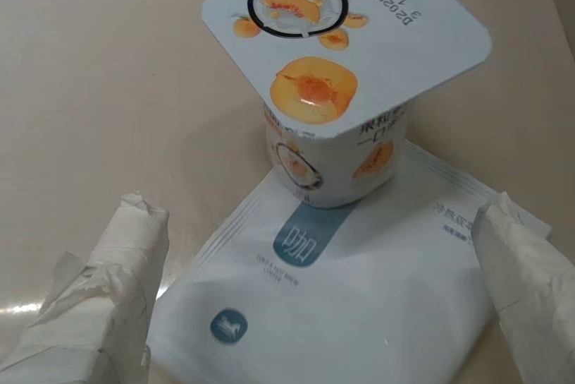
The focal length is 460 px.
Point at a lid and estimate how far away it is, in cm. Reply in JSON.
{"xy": [339, 54], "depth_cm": 11.0}
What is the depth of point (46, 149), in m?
0.175
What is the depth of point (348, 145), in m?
0.119
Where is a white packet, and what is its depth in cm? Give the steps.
Position in the image: (320, 317)
Endpoints: (217, 231), (457, 369)
Apparent span = sqrt((457 - 217)^2 + (369 - 231)^2) = 277 px
Physical span: about 8.9 cm
Depth = focal length * physical span / apparent span = 460 * 8.9 / 277 = 14.8 cm
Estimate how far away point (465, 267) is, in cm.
14.9
